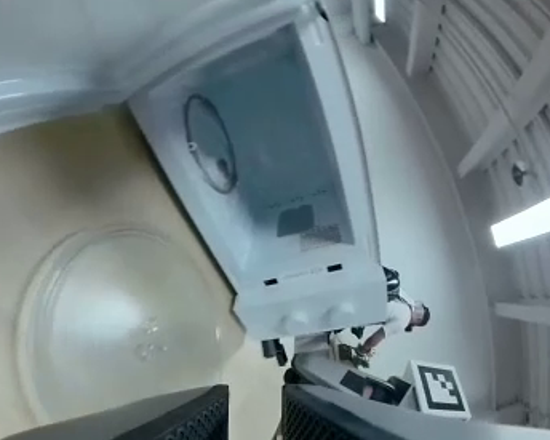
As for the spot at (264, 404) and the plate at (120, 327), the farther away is the spot at (264, 404).
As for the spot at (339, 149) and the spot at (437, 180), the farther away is the spot at (437, 180).
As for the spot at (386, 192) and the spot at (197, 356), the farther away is the spot at (386, 192).
